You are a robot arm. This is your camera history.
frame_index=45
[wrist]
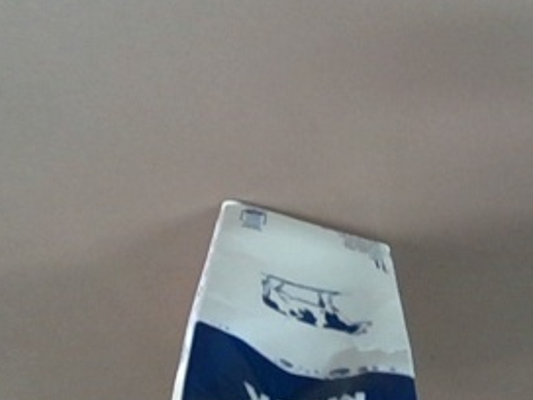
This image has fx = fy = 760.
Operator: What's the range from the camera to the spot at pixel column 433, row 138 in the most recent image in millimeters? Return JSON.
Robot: {"answer_mm": 312}
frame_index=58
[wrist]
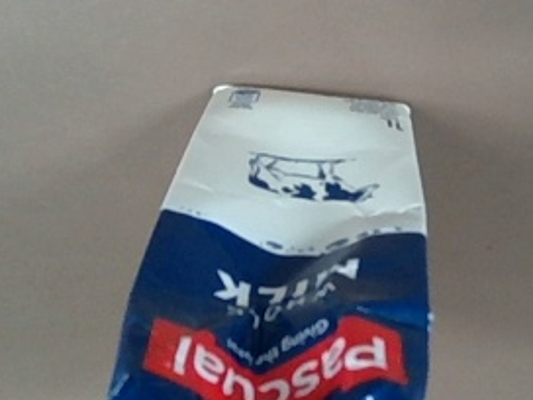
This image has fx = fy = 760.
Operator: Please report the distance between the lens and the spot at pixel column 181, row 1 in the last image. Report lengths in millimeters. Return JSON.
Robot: {"answer_mm": 285}
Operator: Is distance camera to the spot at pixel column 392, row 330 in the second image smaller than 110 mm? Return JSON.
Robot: {"answer": false}
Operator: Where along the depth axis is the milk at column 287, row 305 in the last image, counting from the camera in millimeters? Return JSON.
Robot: {"answer_mm": 155}
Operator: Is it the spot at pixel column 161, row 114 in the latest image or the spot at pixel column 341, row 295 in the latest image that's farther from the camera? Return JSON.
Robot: {"answer": "spot at pixel column 161, row 114 in the latest image"}
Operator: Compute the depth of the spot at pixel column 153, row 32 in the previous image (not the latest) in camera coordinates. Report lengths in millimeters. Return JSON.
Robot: {"answer_mm": 307}
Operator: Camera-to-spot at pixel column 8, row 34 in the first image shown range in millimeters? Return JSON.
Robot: {"answer_mm": 311}
